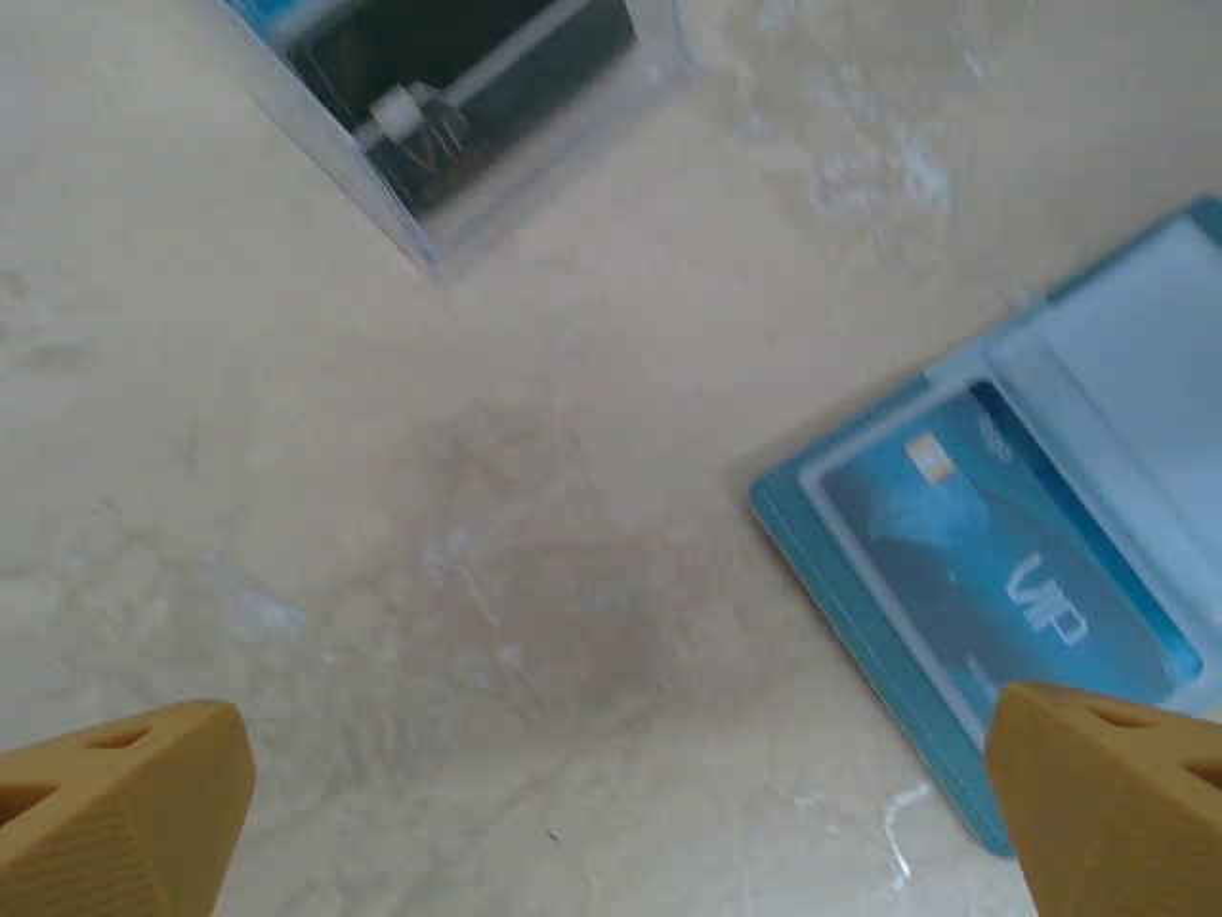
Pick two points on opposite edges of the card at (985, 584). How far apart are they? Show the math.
Physical size ≈ 5.6 cm
Endpoints: (905, 642), (1087, 512)
Size in pixels = √((1087 - 905)² + (642 - 512)²) = 224 px
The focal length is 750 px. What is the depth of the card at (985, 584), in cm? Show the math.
Depth = focal length × physical size / size in pixels = 750 × 5.6 / 224 = 18.8 cm
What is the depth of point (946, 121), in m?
0.222
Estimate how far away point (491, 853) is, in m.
0.179
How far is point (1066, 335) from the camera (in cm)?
19.5
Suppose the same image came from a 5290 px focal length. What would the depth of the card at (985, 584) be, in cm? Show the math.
Depth = focal length × physical size / size in pixels = 5290 × 5.6 / 224 = 132.2 cm
